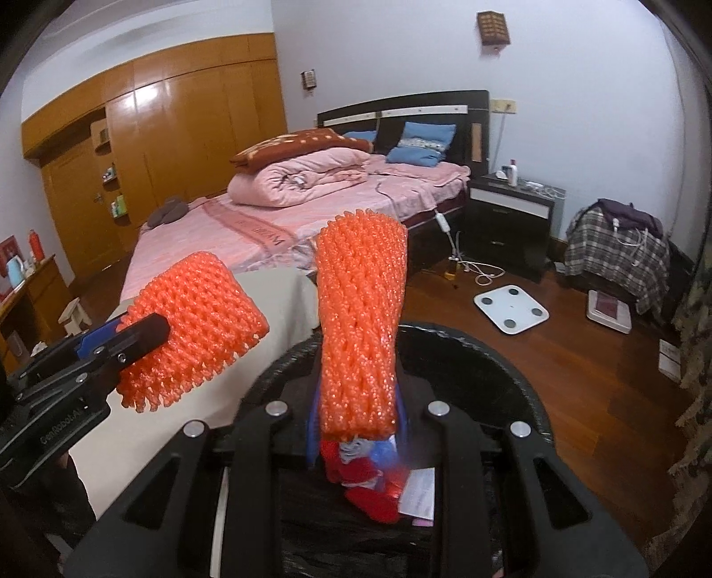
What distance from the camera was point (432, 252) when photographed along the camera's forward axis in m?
1.46

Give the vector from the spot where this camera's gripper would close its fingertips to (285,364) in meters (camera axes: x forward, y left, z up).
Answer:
(0.182, 0.088, -0.052)

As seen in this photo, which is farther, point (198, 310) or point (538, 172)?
point (538, 172)

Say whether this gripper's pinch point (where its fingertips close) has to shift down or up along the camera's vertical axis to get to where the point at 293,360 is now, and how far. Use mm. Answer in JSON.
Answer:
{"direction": "down", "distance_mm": 48}

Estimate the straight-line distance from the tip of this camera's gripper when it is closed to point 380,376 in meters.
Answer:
0.05

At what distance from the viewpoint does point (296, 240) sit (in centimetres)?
97.1

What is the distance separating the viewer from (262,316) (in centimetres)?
14.7

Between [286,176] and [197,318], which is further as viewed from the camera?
[286,176]

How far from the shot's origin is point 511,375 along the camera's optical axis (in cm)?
27.2

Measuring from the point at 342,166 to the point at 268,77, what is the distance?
2.67 metres

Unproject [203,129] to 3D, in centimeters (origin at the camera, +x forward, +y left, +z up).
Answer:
(245.4, 184.1, 194.1)

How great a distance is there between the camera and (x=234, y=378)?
0.35 metres

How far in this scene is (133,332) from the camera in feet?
0.34

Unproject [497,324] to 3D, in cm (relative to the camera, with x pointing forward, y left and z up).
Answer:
(102.8, -58.8, -13.8)

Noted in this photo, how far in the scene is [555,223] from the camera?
4.126 feet

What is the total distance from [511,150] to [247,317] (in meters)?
1.77

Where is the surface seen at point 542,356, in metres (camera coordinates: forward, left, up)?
(0.856, -0.715, -0.251)

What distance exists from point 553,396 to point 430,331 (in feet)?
2.46

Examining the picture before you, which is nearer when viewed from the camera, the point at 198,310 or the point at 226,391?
the point at 198,310

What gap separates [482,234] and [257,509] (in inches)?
61.76

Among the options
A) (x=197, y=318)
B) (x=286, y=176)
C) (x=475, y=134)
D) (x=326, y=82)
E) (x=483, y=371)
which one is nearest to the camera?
(x=197, y=318)

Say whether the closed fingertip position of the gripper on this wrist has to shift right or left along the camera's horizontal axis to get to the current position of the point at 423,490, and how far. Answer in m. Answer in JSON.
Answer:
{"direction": "right", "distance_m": 0.079}

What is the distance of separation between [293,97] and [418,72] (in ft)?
6.39

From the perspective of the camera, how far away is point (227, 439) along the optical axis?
2.60 inches

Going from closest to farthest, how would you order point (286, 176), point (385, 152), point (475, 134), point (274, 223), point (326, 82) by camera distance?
1. point (274, 223)
2. point (286, 176)
3. point (475, 134)
4. point (385, 152)
5. point (326, 82)

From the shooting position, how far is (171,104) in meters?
2.02

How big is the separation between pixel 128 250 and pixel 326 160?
303.2 centimetres
